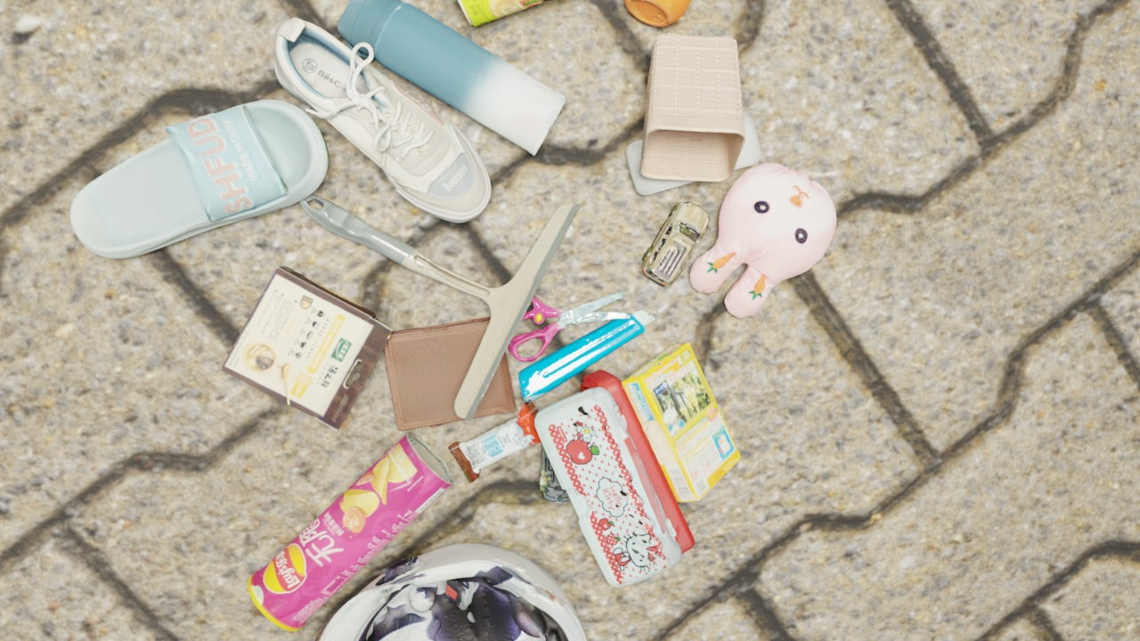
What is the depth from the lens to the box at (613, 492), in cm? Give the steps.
Edges: (571, 395), (656, 574)
Actual span across the view: about 19.8 cm
Span in the image = sqrt((656 - 571)^2 + (574 - 395)^2) = 198 px
Focal length: about 820 px
Distance = focal length * actual span / span in the image = 820 * 19.8 / 198 = 82.0 cm
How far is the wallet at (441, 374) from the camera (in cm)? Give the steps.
Edges: (388, 383), (508, 361)
Actual span across the view: about 12.2 cm
Span in the image = sqrt((508 - 388)^2 + (383 - 361)^2) = 122 px
Distance = focal length * actual span / span in the image = 820 * 12.2 / 122 = 82.0 cm
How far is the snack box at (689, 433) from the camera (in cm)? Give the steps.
Edges: (653, 358), (712, 486)
Actual span across the view: about 14.3 cm
Span in the image = sqrt((712 - 653)^2 + (486 - 358)^2) = 141 px
Distance = focal length * actual span / span in the image = 820 * 14.3 / 141 = 83.2 cm
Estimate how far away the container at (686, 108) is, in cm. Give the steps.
Edges: (689, 35), (689, 181)
Actual span across the view: about 13.9 cm
Span in the image = 181 - 35 = 146 px
Distance = focal length * actual span / span in the image = 820 * 13.9 / 146 = 78.1 cm
